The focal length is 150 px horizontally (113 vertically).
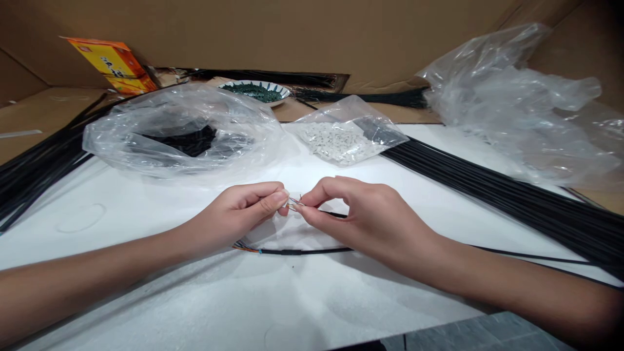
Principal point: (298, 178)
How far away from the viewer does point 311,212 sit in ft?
0.43

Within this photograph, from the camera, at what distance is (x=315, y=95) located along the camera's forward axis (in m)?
0.41

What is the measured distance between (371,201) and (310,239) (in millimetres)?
111

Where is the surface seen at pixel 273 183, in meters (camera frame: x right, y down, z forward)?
(-0.024, 0.007, 0.150)

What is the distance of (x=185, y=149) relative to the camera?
24.8 centimetres

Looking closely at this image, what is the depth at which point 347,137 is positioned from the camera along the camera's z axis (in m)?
0.28

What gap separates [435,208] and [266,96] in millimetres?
468

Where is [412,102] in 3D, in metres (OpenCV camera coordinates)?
(0.316, -0.282, 0.425)

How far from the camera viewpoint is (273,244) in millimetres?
168

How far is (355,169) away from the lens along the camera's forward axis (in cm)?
25.7

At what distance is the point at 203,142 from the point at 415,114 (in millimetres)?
521

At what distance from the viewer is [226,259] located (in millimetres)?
154

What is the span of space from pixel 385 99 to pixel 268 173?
0.46 m

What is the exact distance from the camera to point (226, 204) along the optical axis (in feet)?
0.42

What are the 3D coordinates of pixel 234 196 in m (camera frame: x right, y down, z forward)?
(-0.054, 0.021, 0.131)

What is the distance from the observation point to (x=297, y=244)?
169mm
